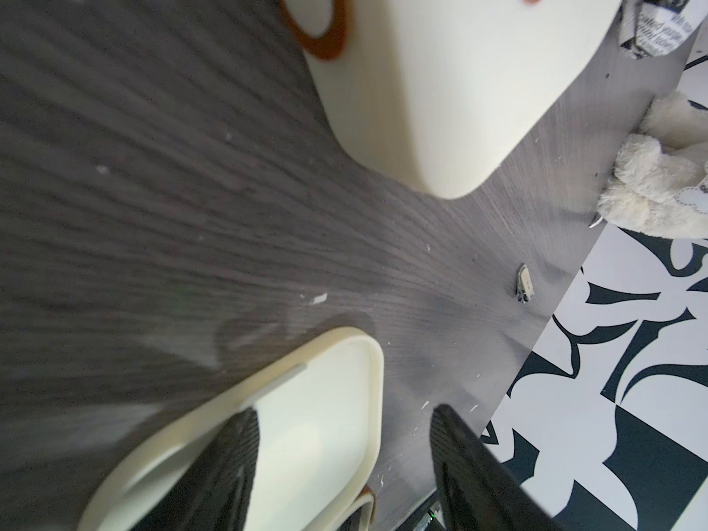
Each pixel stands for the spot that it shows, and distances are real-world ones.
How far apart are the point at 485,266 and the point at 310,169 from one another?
165 mm

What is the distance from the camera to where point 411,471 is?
0.327m

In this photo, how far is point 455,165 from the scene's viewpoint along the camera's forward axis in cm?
6.8

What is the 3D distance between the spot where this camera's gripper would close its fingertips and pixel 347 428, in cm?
5.5

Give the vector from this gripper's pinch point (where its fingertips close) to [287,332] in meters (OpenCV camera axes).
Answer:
(-0.016, -0.027, -0.001)

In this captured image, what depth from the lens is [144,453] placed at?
0.074 m

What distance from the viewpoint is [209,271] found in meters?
0.068

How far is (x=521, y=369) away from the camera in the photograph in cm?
71.5

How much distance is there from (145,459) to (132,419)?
0.47 inches

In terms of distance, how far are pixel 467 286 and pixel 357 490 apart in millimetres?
131

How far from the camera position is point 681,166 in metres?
0.348

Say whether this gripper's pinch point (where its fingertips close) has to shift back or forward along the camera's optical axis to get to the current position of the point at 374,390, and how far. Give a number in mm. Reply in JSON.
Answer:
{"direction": "forward", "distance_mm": 49}

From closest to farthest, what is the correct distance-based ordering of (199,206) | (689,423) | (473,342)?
1. (199,206)
2. (473,342)
3. (689,423)

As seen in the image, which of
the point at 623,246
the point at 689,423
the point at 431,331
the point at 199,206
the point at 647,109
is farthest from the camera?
the point at 623,246

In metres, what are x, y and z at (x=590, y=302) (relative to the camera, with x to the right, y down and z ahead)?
(0.507, 0.074, 0.672)

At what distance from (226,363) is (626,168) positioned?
1.591 feet

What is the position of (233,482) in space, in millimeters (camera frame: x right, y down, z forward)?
(-32, 53, 77)

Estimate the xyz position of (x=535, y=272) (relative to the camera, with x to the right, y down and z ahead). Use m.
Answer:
(0.194, 0.006, 0.331)

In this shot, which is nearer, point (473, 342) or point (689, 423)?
point (473, 342)

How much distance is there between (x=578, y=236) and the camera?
437mm

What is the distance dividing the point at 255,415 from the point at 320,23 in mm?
97

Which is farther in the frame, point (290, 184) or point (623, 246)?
point (623, 246)

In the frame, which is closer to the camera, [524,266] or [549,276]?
[524,266]

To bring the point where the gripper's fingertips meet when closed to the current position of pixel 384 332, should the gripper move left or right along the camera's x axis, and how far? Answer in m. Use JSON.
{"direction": "right", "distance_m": 0.020}

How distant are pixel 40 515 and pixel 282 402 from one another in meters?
0.060

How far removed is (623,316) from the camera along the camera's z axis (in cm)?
64.0

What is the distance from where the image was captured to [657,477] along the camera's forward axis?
0.571m
